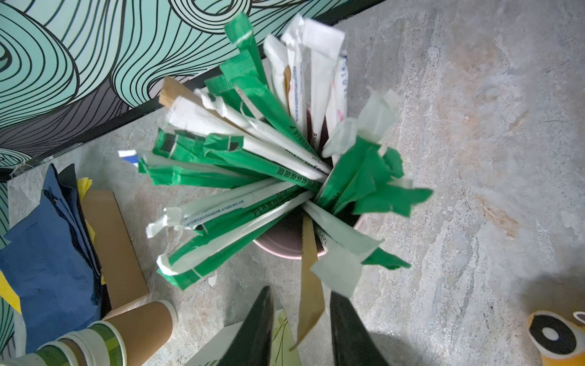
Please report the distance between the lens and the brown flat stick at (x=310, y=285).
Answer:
92 millimetres
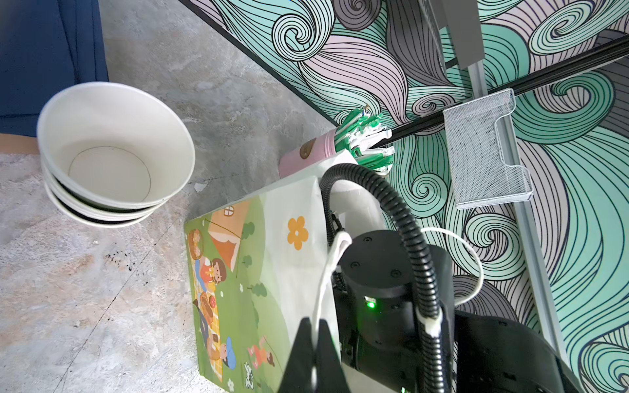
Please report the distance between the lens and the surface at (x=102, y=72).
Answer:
237 millimetres
